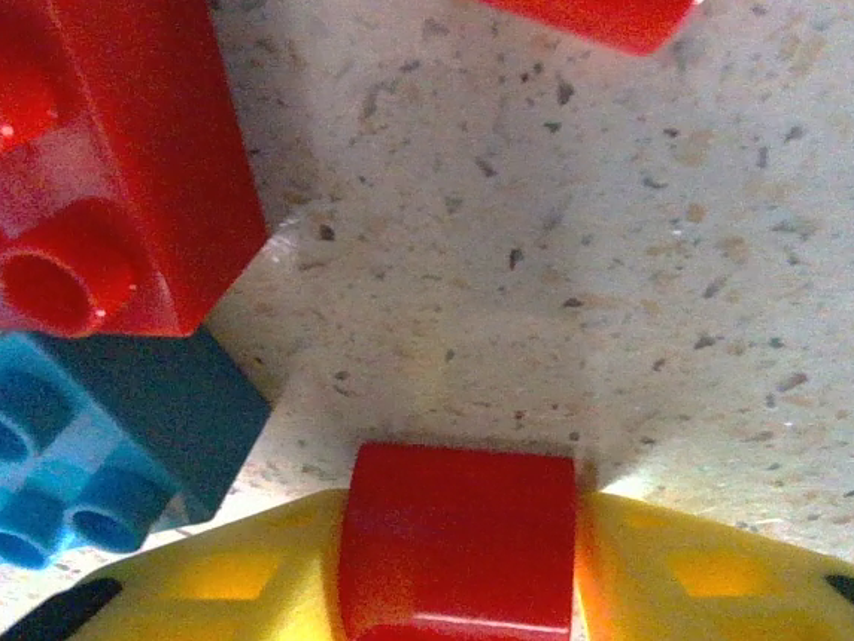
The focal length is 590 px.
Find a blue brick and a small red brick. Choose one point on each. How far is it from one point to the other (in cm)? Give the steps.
Blue brick: pixel (99, 459), depth ≈ 6.7 cm
Small red brick: pixel (456, 541), depth ≈ 7.6 cm
Offset across the image ≈ 4.4 cm
Depth offset = 7.6 - 6.7 = 0.9 cm
Straight-line distance = √(offset across the image² + depth offset²) = √(4.4² + 0.9²) = 4.5 cm
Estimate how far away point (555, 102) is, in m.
0.056
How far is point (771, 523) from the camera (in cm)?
8.6
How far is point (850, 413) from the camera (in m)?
0.072
